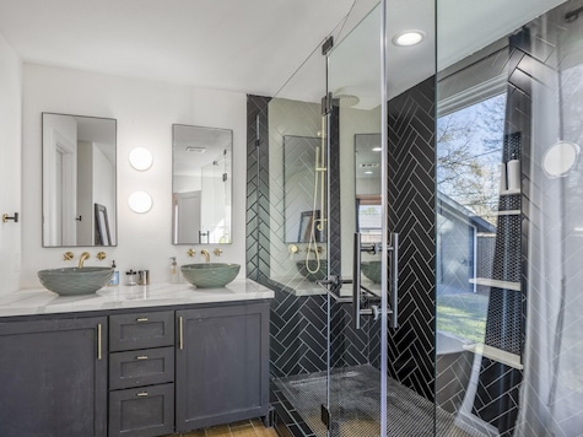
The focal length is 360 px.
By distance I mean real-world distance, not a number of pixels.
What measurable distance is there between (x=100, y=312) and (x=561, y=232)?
2.47 meters

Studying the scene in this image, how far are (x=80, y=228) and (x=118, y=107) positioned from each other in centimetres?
92

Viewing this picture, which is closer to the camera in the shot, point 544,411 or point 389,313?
point 389,313

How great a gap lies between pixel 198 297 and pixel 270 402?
901 mm

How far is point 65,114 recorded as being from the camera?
259 centimetres

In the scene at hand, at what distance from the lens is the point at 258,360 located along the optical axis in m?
2.34

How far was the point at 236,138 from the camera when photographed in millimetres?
2989

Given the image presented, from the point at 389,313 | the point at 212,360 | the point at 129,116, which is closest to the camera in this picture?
the point at 389,313

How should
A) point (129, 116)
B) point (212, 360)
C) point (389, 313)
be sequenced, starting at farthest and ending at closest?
point (129, 116) > point (212, 360) > point (389, 313)

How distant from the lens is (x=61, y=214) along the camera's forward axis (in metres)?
2.55

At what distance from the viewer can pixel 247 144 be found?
301cm

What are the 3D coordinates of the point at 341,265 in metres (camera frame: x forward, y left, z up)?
(1.89, -0.26, -0.25)

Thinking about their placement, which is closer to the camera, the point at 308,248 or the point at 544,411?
the point at 544,411

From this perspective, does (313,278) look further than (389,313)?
Yes

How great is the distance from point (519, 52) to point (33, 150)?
10.0ft

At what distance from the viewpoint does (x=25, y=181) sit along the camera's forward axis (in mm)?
2485

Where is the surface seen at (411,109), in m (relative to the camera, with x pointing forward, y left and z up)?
(2.50, -0.83, 0.74)

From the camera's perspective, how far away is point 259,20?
2.01 m

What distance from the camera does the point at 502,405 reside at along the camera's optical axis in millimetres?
1967

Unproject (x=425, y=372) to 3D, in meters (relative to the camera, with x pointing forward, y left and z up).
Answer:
(2.35, -0.88, -1.02)

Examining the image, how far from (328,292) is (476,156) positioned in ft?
3.86

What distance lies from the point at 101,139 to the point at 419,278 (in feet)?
8.07

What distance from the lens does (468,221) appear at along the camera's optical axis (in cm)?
211
